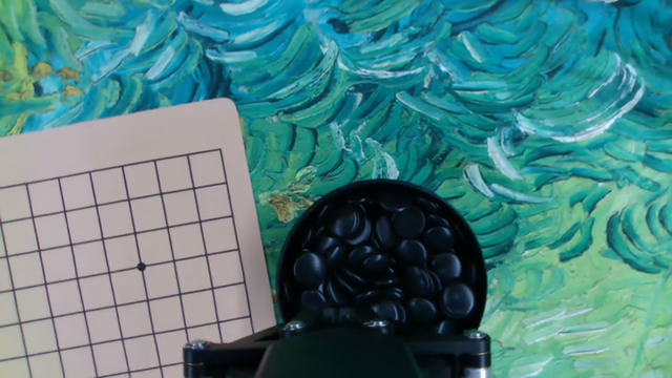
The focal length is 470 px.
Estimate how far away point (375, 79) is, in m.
0.334
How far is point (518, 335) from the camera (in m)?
0.340
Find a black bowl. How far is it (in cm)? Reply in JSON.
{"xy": [381, 253], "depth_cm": 30.4}
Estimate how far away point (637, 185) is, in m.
0.338
